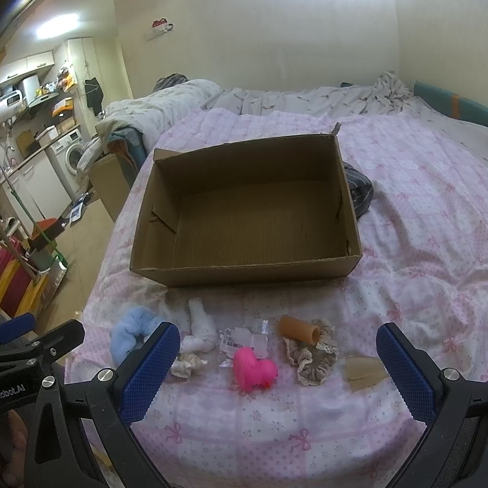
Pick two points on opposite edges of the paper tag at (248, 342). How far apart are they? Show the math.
Actual size ≈ 5.3 cm
Opposite edges: (220, 341), (267, 344)
Size in pixels = √((267 − 220)² + (344 − 341)²) = 47 px
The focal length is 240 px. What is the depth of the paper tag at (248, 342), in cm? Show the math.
Depth = focal length × actual size ÷ size in pixels = 240 × 5.3 ÷ 47 = 27.1 cm
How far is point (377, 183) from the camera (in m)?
0.44
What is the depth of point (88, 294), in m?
0.99
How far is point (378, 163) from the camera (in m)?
0.51
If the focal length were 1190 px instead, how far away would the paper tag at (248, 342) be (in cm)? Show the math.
Depth = focal length × actual size ÷ size in pixels = 1190 × 5.3 ÷ 47 = 134.2 cm
